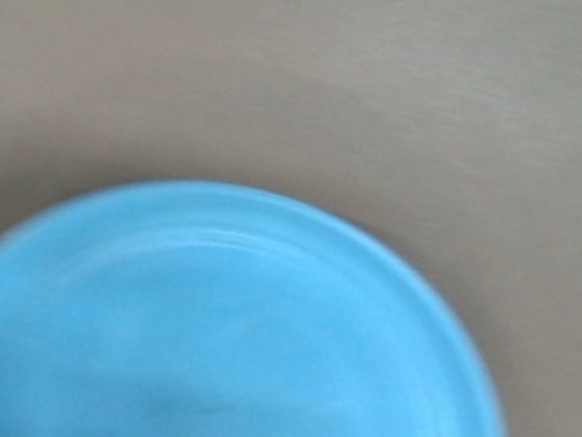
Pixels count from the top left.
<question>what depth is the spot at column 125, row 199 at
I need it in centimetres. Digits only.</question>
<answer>21.6</answer>
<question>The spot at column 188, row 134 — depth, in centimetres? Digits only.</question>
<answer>23.4</answer>
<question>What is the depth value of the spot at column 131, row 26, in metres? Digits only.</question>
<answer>0.231</answer>
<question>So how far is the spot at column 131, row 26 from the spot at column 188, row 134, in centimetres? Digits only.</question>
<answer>3.8</answer>
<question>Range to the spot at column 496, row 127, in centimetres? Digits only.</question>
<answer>23.2</answer>
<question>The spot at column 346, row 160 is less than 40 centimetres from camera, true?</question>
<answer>Yes</answer>
